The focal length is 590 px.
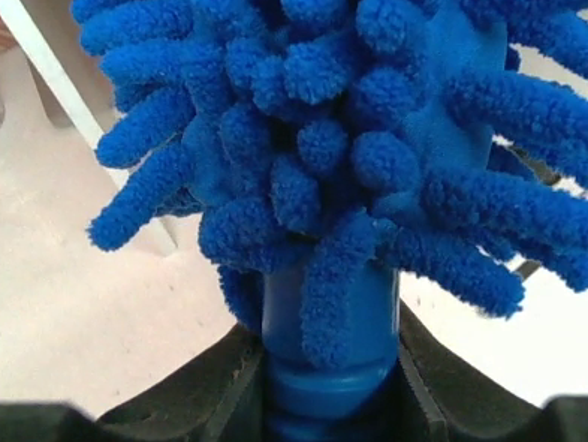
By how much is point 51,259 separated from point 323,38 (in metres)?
0.413

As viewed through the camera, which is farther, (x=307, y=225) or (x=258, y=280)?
(x=258, y=280)

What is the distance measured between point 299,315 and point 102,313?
1.129 ft

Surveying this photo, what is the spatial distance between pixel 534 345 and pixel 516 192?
297 millimetres

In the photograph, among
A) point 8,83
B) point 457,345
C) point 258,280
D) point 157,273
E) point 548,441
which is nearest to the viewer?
point 548,441

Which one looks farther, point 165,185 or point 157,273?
point 157,273

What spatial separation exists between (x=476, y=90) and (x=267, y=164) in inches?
1.25

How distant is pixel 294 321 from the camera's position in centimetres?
9.8

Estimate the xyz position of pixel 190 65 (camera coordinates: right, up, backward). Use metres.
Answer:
(-0.015, 0.023, -0.088)

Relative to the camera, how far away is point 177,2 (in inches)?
3.67

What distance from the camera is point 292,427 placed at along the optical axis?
3.87 inches

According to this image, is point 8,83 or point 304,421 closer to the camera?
point 304,421

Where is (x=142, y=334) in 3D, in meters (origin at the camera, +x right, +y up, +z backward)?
(-0.099, -0.075, -0.394)

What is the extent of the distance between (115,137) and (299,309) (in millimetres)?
42

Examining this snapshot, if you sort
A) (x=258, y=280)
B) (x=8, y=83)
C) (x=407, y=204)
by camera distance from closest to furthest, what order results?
(x=407, y=204) < (x=258, y=280) < (x=8, y=83)

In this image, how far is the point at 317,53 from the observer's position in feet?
0.254

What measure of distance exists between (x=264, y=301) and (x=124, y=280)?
1.094 ft

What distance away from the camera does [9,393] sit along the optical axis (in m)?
0.388

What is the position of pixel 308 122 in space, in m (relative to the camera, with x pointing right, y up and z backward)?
(0.002, 0.014, -0.084)

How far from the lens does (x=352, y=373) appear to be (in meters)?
0.096

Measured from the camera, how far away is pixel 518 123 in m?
0.079

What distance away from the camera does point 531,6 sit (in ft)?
0.250

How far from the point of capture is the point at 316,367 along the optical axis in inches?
3.74
